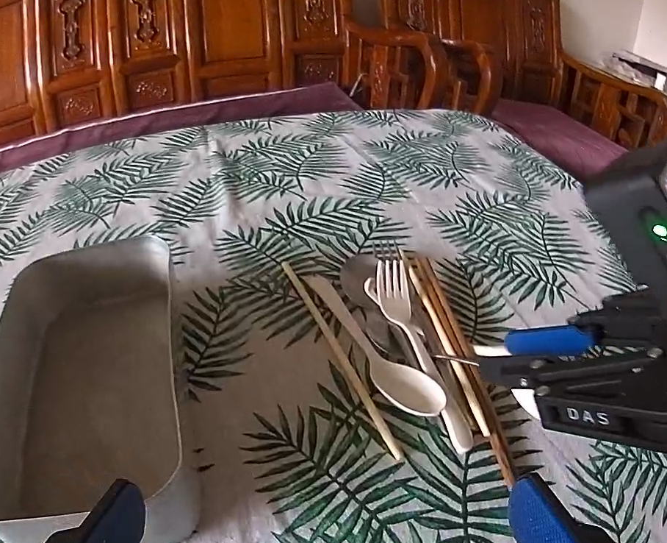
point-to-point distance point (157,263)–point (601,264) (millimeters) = 419
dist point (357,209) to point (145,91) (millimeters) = 1003
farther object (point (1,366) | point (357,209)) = point (357,209)
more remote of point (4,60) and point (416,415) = point (4,60)
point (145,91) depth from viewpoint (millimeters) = 1149
